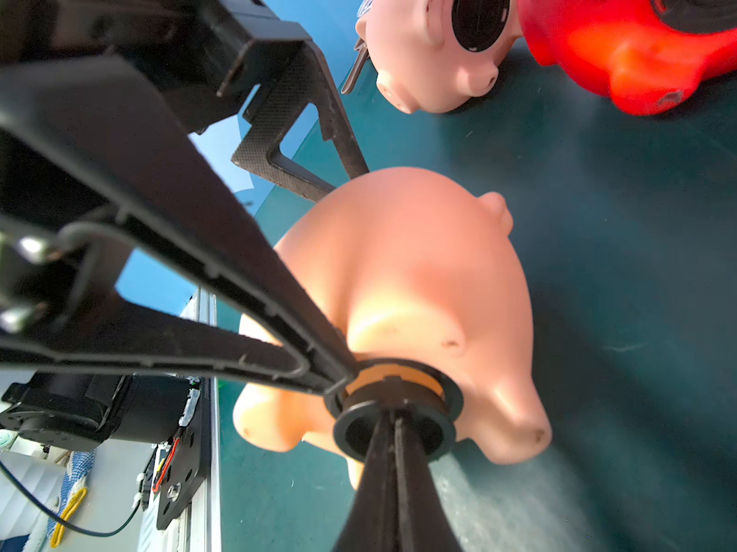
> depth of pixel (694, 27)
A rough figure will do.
11cm.
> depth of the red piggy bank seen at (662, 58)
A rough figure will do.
11cm.
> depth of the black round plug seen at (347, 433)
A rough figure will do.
9cm.
